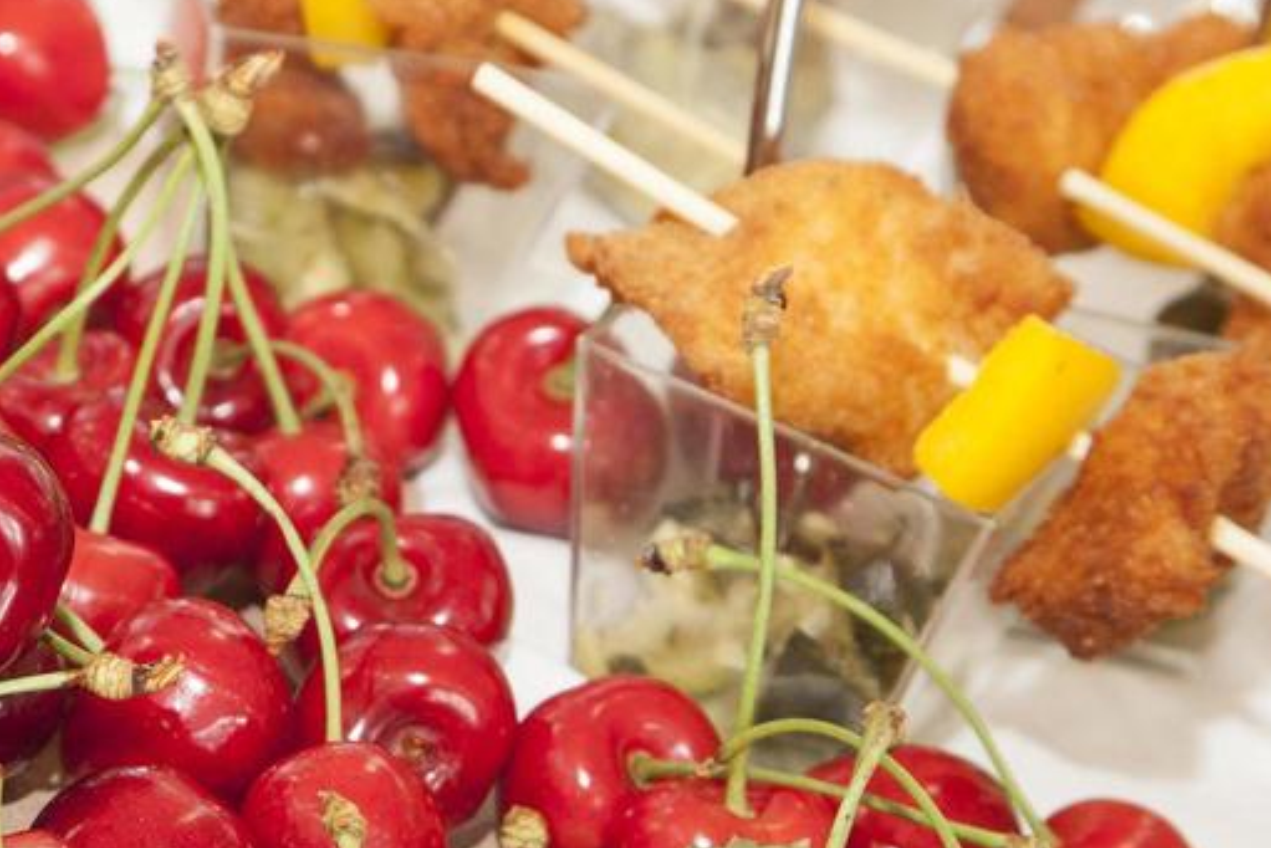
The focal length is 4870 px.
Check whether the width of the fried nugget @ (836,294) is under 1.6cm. No.
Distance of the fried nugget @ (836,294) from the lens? Depth: 50cm.
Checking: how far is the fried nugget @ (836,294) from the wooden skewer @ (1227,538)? 5cm or so.
